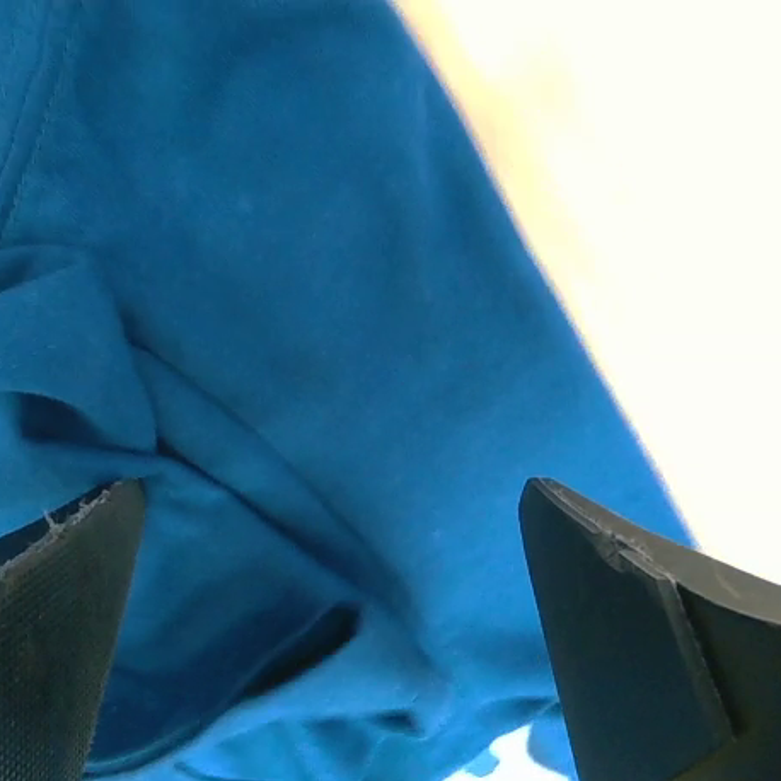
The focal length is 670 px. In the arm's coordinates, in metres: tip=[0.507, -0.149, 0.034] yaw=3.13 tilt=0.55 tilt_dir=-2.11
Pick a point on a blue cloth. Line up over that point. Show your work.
Blue cloth: pixel (196, 251)
Where the gripper would land: (319, 466)
Error right in the image: about -0.024 m
Error up in the image: about 0.052 m
Image right, in the arm's axes = (cos(yaw), sin(yaw)) = (cos(3.13), sin(3.13)) = (-1.000, 0.012)
Image up, in the arm's axes = (-sin(yaw), cos(yaw)) = (-0.012, -1.000)
Move = error right * image right + error up * image up = -0.024 * (-1.000, 0.012) + 0.052 * (-0.012, -1.000) = (0.023, -0.052) m
Goal = tip + move = (0.507, -0.149) + (0.023, -0.052) = (0.530, -0.201) m
Length of the move = sqrt(0.023^2 + (-0.052)^2) = 0.057 m
Lined up to begin with (within 0.02 m)? 0.057 >= 0.02, so no
